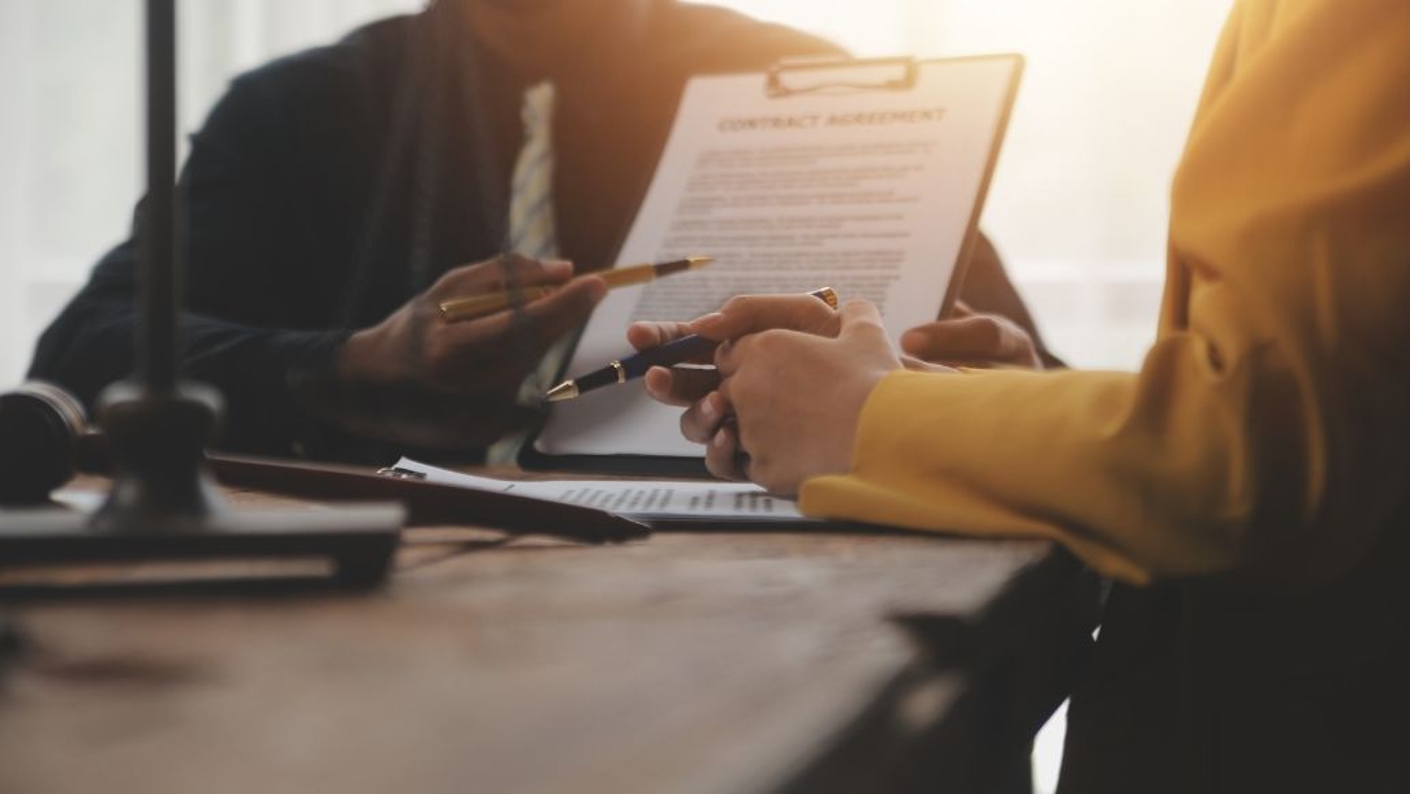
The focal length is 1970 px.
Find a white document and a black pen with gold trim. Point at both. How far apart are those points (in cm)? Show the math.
White document: at (793, 217), depth ≈ 107.0 cm
Black pen with gold trim: at (653, 360), depth ≈ 92.6 cm
Difference across the image ≈ 10.8 cm
Depth difference = 107.0 − 92.6 = 14.4 cm
Total distance = √(difference across the image² + depth difference²) = √(10.8² + 14.4²) = 18.0 cm
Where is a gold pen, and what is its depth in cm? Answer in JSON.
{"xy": [541, 291], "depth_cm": 102.4}
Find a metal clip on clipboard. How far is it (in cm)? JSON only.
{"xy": [839, 75], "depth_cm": 112.2}
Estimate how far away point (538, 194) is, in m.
1.31
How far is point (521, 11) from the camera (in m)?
1.39
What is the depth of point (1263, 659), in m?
0.82
